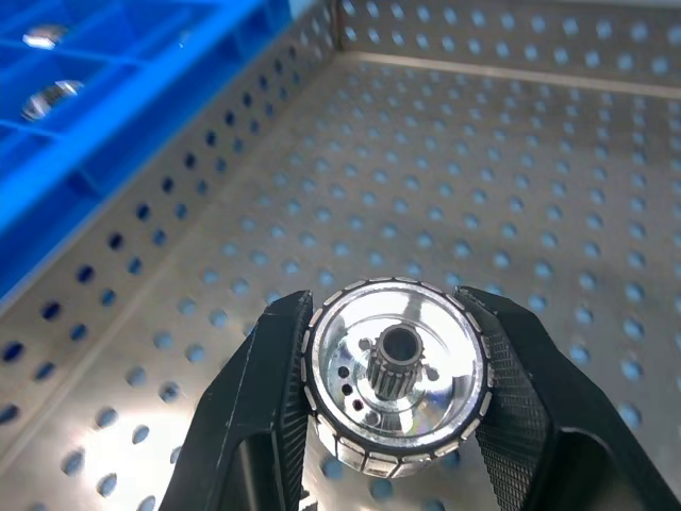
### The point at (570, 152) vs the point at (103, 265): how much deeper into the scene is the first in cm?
4.4cm

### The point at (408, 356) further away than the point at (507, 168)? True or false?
False

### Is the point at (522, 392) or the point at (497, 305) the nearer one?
The point at (522, 392)

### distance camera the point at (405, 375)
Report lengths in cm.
7.8cm

